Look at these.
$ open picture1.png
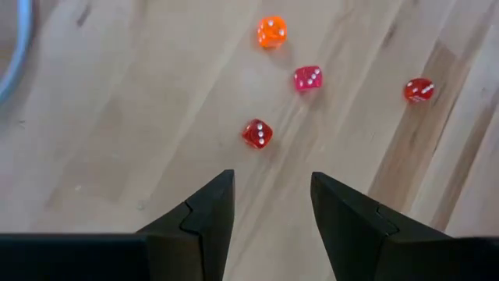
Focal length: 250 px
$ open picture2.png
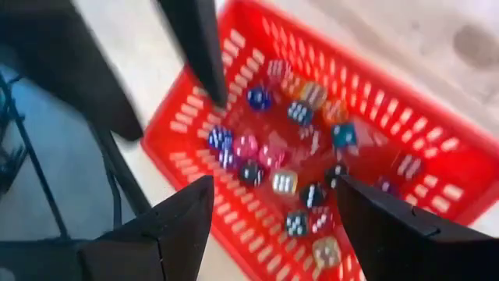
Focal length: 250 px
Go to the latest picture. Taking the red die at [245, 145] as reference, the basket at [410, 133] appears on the right side in the photo.
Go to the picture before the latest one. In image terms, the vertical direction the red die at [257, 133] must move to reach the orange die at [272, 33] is up.
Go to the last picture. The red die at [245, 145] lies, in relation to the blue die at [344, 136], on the left side of it in the image.
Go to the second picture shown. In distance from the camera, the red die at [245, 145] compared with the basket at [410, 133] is farther.
